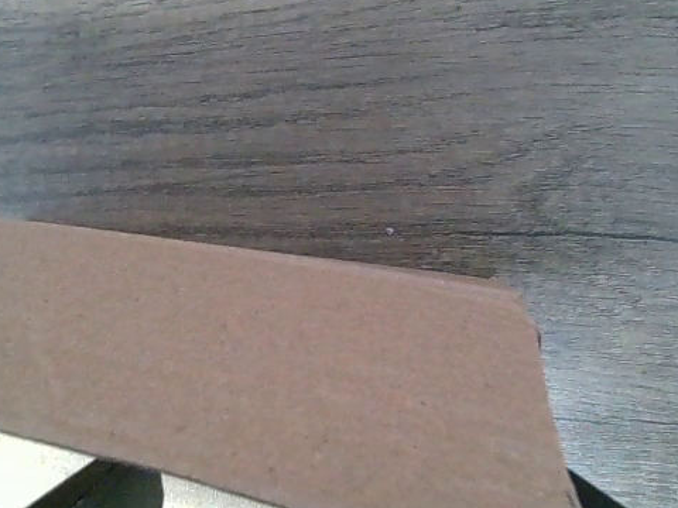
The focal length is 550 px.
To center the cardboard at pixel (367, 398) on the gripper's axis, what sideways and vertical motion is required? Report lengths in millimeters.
7 mm right; 15 mm up.
